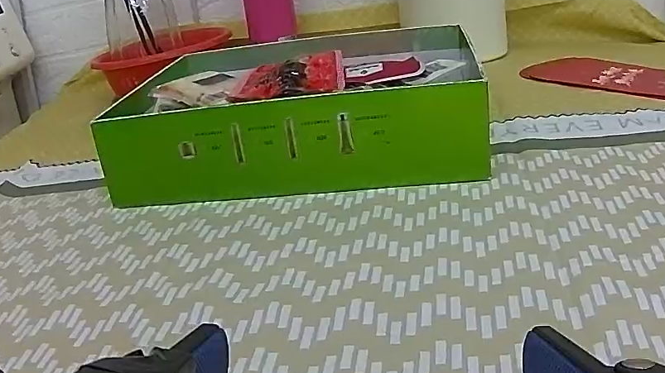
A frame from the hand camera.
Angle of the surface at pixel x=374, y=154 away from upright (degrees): 1°
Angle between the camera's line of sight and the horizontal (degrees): 24°
